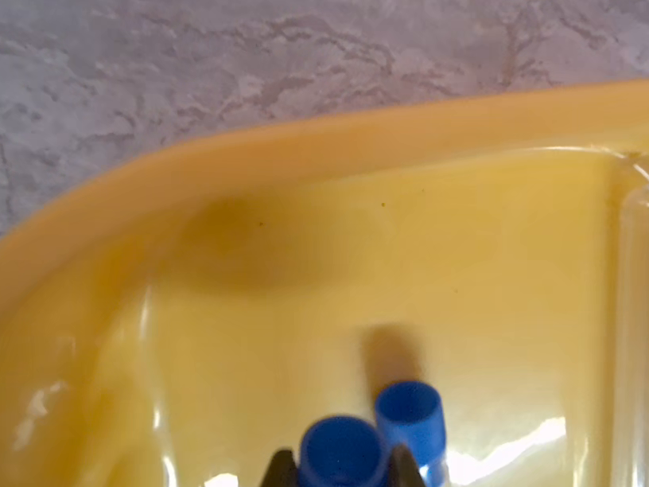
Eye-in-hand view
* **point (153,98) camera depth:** 0.111 m
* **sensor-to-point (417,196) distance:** 0.118 m
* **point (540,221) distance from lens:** 0.123 m
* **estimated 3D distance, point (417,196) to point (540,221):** 0.030 m
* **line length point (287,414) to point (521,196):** 0.072 m
